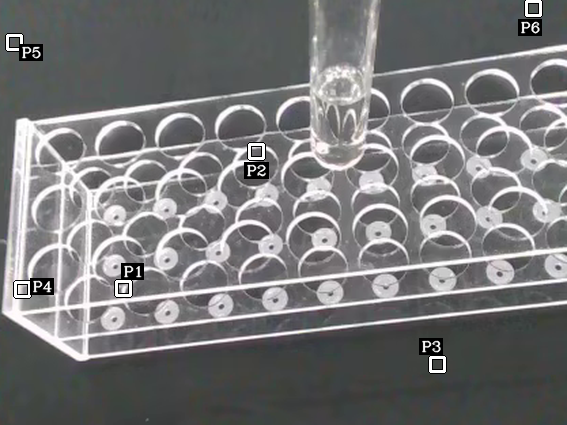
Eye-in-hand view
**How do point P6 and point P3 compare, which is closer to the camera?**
point P3

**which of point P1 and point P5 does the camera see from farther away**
point P5

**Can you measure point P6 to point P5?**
about 27 centimetres

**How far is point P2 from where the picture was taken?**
about 34 centimetres

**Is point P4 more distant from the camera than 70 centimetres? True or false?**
false

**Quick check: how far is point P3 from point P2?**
about 12 centimetres

